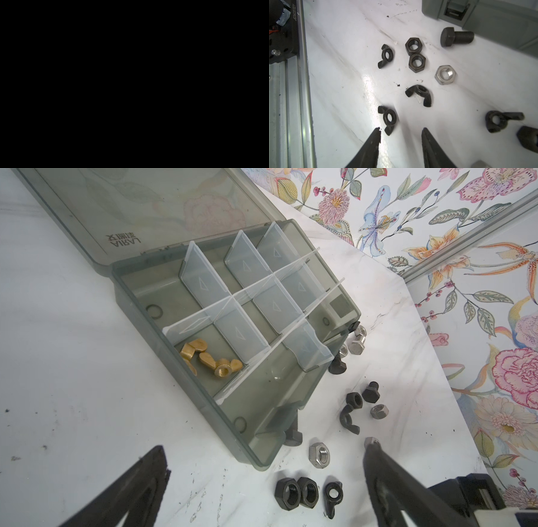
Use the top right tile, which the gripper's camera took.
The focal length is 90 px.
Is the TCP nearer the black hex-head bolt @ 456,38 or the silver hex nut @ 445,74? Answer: The silver hex nut.
